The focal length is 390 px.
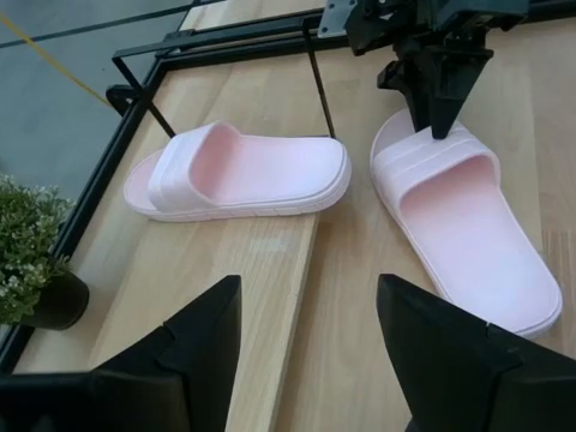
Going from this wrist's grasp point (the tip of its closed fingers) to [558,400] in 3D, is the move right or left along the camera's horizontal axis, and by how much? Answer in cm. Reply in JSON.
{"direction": "right", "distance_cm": 2.7}

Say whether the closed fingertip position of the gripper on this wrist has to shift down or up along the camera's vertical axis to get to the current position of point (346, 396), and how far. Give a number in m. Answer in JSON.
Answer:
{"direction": "down", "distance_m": 0.131}

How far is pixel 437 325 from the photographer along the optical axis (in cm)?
7.4

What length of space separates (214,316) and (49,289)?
0.398 meters

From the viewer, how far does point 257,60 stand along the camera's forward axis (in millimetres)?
616

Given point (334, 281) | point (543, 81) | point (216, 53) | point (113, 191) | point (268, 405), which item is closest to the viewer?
point (268, 405)

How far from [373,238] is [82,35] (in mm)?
3110

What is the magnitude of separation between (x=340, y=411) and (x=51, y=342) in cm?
34.7

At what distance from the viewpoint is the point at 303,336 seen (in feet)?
1.188

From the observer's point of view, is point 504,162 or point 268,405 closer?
point 268,405

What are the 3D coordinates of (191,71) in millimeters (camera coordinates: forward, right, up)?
(658, -166, 247)

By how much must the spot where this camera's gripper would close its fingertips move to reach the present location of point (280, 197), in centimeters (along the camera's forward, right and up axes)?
(25.1, -1.3, 3.7)

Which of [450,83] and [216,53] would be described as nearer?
[450,83]

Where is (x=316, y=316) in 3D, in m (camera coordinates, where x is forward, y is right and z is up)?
(0.369, 0.026, -0.095)

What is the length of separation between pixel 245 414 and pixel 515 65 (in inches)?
18.49

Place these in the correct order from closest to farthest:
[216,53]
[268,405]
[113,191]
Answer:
[268,405] < [113,191] < [216,53]

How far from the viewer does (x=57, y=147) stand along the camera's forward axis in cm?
208.7

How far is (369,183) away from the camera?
432 mm

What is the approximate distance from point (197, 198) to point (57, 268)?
152 mm

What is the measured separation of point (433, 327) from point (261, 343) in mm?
269

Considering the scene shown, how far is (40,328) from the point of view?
45.8 cm

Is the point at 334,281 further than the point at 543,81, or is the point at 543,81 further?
the point at 543,81

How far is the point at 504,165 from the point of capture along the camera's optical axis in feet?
1.293

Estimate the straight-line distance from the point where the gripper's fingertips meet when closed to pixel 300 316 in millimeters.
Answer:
274

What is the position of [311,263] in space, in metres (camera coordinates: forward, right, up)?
(0.400, 0.024, -0.049)

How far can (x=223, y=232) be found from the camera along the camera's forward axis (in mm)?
402

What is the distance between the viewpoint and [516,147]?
401 millimetres
